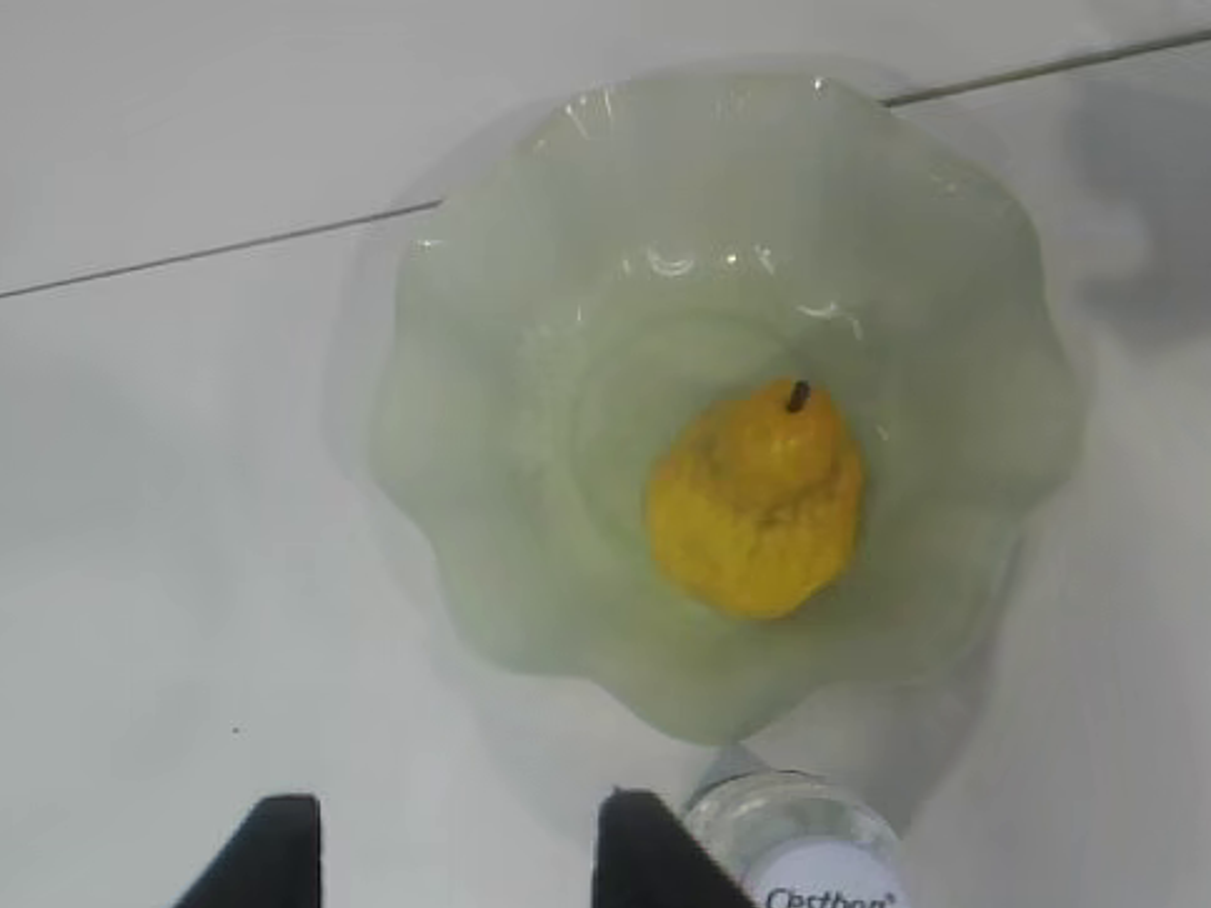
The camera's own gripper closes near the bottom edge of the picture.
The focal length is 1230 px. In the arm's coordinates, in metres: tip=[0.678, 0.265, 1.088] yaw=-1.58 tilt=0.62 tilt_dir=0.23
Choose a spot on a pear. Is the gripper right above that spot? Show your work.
Pear: pixel (756, 501)
Where the gripper would land: (594, 862)
Gap right in the picture ≈ 0.052 m
Gap up in the picture ≈ 0.104 m
Picture right, in the arm's axes = (cos(yaw), sin(yaw)) = (cos(-1.58), sin(-1.58)) = (-0.009, -1.000)
Picture up, in the arm's axes = (-sin(yaw), cos(yaw)) = (1.000, -0.009)
Move = gap right × picture right + gap up × picture up = 0.052 × (-0.009, -1.000) + 0.104 × (1.000, -0.009) = (0.104, -0.053) m
New position = tip + move = (0.678, 0.265) + (0.104, -0.053) = (0.782, 0.212) m
Length of the move = √(0.104² + (-0.053)²) = 0.117 m
Lined up (within 0.02 m)? 0.117 ≥ 0.02, so no
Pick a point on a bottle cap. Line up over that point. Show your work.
Bottle cap: pixel (826, 906)
Where the gripper would land: (594, 862)
Gap right in the picture ≈ 0.051 m
Gap up in the picture ≈ -0.007 m
Picture right, in the arm's axes = (cos(yaw), sin(yaw)) = (cos(-1.58), sin(-1.58)) = (-0.009, -1.000)
Picture up, in the arm's axes = (-sin(yaw), cos(yaw)) = (1.000, -0.009)
Move = gap right × picture right + gap up × picture up = 0.051 × (-0.009, -1.000) + (-0.007) × (1.000, -0.009) = (-0.007, -0.051) m
New position = tip + move = (0.678, 0.265) + (-0.007, -0.051) = (0.671, 0.214) m
Length of the move = √((-0.007)² + (-0.051)²) = 0.051 m
Already lined up (within 0.02 m)? 0.051 ≥ 0.02, so no
